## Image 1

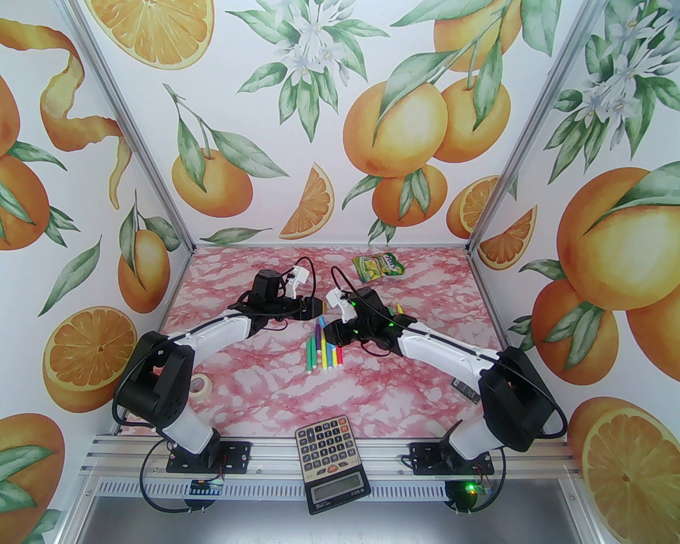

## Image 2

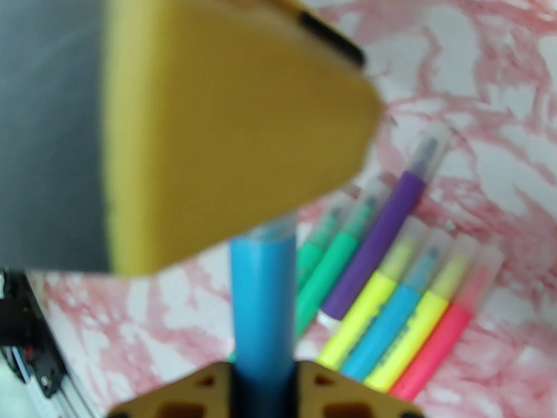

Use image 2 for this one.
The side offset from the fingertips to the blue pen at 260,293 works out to 0.3 cm left.
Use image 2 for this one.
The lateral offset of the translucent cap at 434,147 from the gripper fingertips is 9.5 cm right.
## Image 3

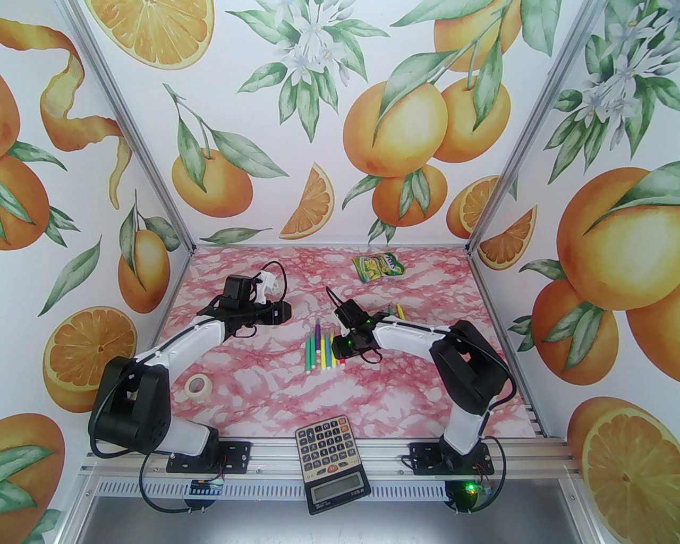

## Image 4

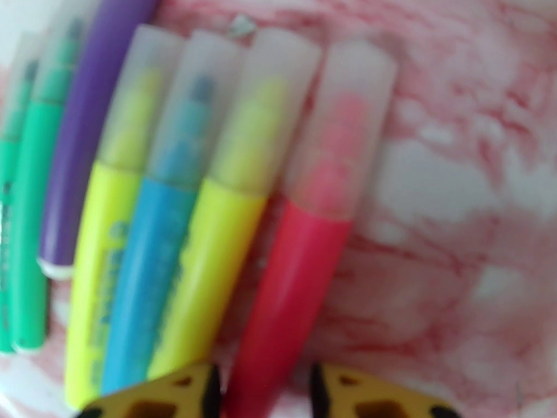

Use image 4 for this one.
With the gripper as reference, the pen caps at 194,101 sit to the left.
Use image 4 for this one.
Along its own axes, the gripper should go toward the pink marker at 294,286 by 0.4 cm right and 3.2 cm up.
